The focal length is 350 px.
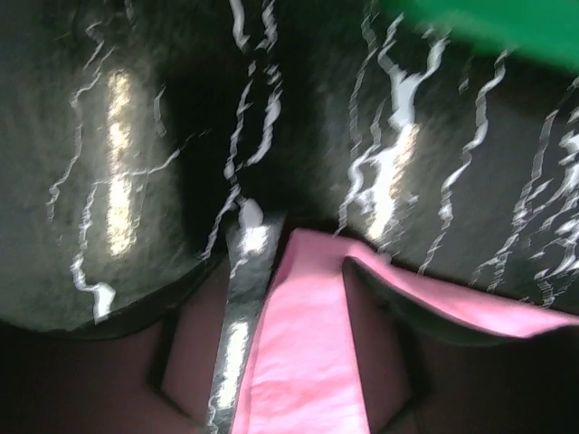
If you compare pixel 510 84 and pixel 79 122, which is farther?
pixel 510 84

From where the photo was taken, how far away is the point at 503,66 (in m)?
0.137

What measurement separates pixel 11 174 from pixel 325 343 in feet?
0.506

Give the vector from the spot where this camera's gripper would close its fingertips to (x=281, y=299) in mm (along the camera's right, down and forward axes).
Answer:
(-2, 18, 16)

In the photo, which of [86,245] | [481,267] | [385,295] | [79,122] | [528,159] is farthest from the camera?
[481,267]

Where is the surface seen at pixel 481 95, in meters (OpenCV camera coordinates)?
(0.077, -0.051, 0.141)

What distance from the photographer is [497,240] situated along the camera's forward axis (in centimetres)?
18.1

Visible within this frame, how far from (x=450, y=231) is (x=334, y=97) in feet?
0.296

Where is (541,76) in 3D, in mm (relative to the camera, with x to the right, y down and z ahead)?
(102, -59, 142)

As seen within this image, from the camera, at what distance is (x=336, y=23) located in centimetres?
11.9

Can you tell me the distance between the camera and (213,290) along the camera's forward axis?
118mm

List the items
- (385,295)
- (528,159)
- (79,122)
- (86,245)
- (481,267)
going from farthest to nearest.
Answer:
(481,267), (528,159), (86,245), (79,122), (385,295)

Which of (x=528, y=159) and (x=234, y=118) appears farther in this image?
(x=528, y=159)

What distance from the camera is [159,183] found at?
133 mm

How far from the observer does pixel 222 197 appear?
0.141 metres

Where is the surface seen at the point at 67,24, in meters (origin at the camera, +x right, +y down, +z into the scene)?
(-0.067, -0.059, 0.105)

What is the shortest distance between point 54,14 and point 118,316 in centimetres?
9.1

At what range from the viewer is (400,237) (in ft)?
0.549

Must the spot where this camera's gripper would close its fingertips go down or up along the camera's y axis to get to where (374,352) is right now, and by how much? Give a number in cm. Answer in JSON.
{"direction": "down", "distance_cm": 1.7}

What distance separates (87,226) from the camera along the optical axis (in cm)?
13.6

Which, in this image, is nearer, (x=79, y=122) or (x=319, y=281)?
(x=79, y=122)

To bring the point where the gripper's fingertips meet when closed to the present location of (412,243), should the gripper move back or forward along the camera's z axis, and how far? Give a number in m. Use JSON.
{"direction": "forward", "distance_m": 0.021}

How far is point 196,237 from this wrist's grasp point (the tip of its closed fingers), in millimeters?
39

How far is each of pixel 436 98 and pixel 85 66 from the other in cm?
12.6

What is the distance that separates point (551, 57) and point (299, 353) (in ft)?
0.568

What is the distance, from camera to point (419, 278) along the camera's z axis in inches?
7.15

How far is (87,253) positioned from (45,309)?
1.38 inches
